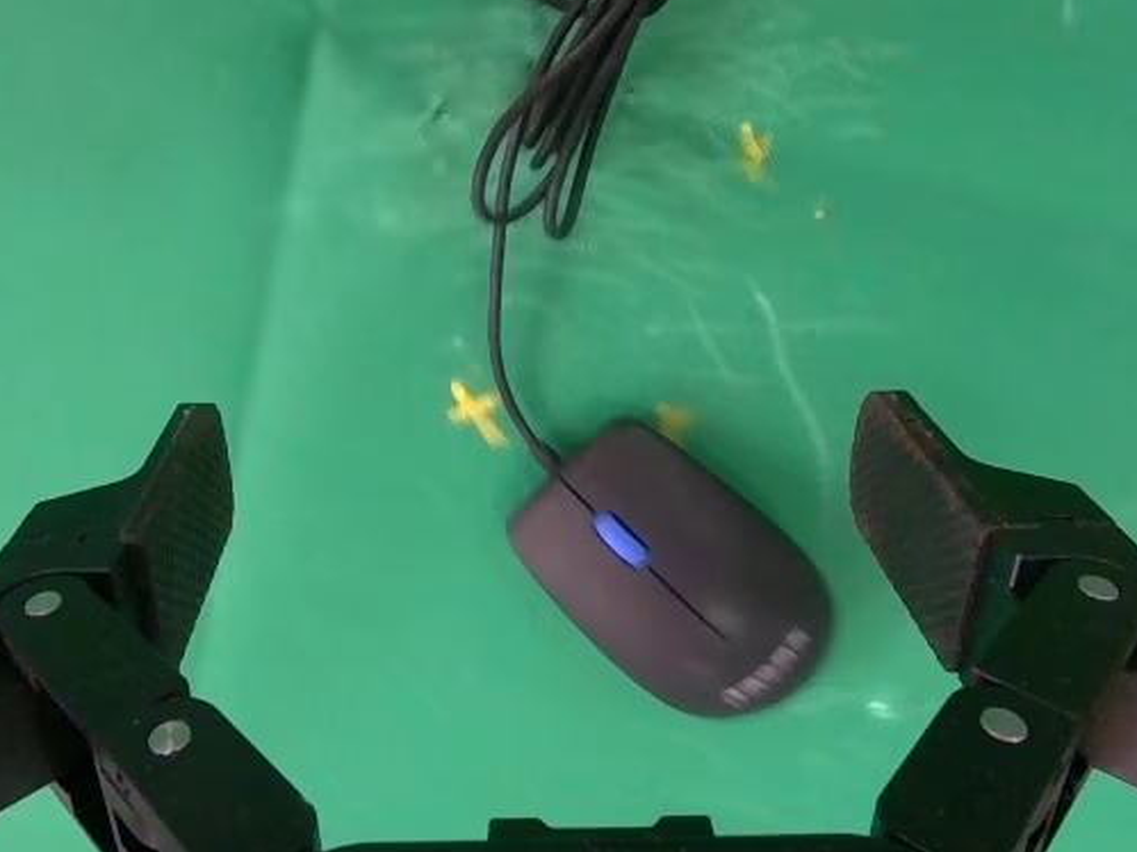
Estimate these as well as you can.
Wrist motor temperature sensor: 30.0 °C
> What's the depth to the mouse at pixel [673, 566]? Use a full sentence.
The picture puts the mouse at pixel [673, 566] at a depth of 11.1 inches.
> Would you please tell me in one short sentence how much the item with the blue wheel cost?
I'm sorry, but the price can't be told from the photo.
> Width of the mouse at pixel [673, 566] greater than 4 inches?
No.
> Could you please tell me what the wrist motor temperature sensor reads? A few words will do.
It reads 30.0 °C.
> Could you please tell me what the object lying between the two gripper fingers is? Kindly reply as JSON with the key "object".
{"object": "computer mouse"}
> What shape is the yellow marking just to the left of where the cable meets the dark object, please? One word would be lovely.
Cross
